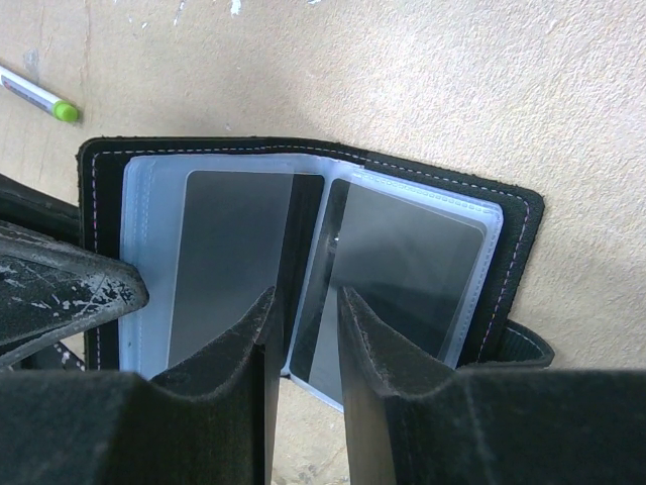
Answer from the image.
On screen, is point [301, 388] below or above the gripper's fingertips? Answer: Below.
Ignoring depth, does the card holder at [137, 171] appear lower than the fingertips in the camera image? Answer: No.
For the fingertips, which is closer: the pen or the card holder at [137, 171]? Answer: The card holder.
